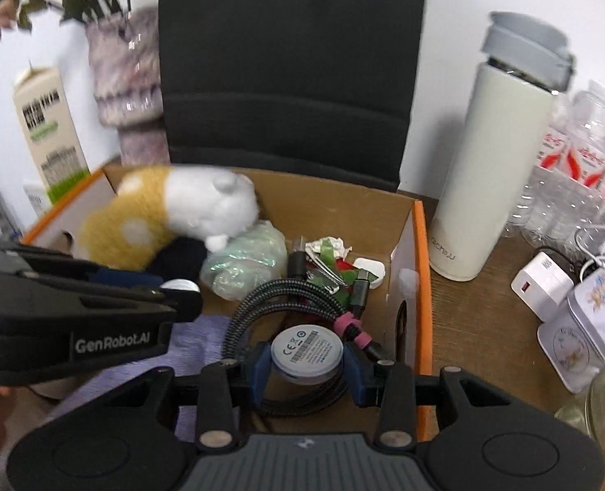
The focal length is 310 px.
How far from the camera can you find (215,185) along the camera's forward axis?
0.631ft

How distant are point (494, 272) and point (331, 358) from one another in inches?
8.92

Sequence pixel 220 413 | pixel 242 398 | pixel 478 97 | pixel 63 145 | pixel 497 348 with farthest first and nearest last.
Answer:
pixel 63 145 > pixel 497 348 > pixel 478 97 > pixel 242 398 > pixel 220 413

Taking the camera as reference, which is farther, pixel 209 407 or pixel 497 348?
pixel 497 348

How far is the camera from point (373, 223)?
248 mm

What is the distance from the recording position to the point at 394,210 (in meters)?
0.236

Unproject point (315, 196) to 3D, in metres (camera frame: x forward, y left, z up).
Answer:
(0.245, -0.011, 0.040)

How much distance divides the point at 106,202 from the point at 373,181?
27.9cm

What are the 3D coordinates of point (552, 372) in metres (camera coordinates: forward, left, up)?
(0.183, -0.221, -0.105)

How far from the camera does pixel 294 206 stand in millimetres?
253

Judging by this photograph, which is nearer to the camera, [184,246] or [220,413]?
[220,413]

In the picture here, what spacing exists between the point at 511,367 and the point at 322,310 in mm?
167

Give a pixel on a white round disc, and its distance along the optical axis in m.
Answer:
(307, 349), 0.142 m

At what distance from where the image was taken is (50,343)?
5.9cm

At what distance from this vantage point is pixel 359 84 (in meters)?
0.215

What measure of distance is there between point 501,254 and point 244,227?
0.273 metres

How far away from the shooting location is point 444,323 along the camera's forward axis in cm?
22.4

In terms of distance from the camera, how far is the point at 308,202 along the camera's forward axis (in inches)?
9.80
